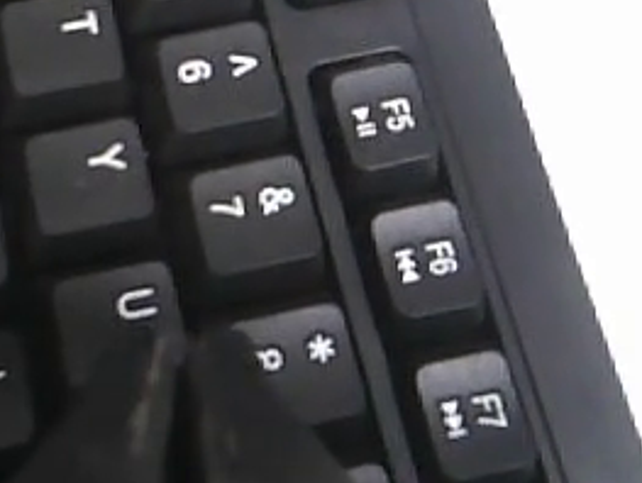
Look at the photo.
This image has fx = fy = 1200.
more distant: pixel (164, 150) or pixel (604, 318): Pixel (604, 318)
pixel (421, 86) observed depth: 155 mm
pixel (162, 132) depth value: 149 mm
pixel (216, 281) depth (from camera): 144 mm
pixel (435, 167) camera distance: 154 mm
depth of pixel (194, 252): 146 mm
